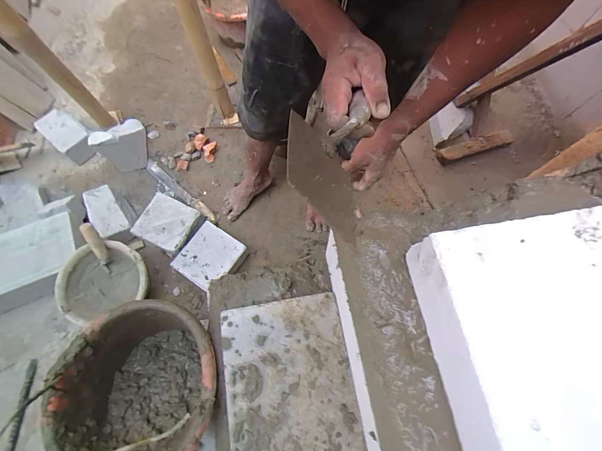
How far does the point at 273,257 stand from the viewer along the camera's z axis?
1.110 metres

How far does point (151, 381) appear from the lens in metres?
0.646

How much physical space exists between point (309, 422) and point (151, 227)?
85.4cm

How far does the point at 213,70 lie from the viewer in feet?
3.392

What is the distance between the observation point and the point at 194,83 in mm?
1422

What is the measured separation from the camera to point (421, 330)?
1.041 feet

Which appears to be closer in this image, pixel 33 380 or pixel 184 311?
pixel 184 311

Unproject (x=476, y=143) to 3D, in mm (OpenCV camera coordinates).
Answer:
(773, -360, 1271)

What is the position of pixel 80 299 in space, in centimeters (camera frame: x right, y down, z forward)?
(-69.6, 23.6, 91.3)

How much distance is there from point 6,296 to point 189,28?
3.719 ft

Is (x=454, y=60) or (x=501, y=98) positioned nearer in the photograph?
(x=454, y=60)

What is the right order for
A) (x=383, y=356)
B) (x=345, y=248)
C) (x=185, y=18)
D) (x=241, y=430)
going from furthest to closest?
(x=185, y=18) → (x=241, y=430) → (x=345, y=248) → (x=383, y=356)

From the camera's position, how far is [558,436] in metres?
0.222

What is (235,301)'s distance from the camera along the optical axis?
0.582m

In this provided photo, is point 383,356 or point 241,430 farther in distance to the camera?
point 241,430

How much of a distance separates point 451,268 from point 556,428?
13.8 cm

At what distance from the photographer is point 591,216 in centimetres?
28.4

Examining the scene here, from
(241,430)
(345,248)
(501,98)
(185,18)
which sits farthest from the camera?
(501,98)

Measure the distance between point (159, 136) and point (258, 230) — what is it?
0.654 meters

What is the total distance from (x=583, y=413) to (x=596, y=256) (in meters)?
0.137

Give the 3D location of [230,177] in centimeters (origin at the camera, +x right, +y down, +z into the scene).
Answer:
(-29.6, -20.1, 121.0)

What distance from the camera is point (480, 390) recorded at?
0.234m

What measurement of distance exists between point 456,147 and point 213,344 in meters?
1.256
